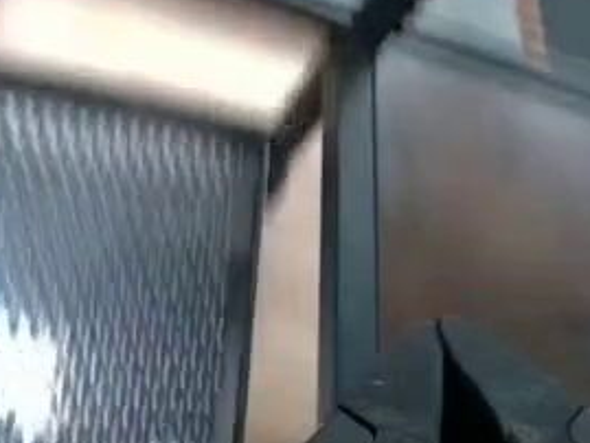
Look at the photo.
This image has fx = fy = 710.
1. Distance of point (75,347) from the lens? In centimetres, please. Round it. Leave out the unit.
24
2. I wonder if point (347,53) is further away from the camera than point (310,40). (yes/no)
No.
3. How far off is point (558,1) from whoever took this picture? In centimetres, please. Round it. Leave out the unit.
186
